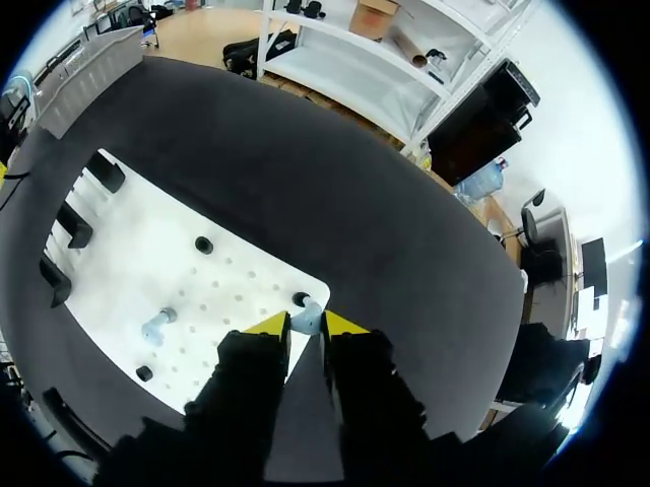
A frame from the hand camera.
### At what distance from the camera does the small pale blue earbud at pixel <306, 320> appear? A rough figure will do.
11 centimetres

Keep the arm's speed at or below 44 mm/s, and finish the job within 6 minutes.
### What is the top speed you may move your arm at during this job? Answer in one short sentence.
The top speed is 44 mm/s.

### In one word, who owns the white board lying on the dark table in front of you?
Unknown

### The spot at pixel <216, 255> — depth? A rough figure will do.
15 centimetres

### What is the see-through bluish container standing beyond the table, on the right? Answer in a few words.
A large water jug

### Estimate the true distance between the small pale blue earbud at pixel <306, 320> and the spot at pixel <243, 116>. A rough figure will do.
21 centimetres

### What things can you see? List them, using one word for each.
Gripper, table, board, shelf, box

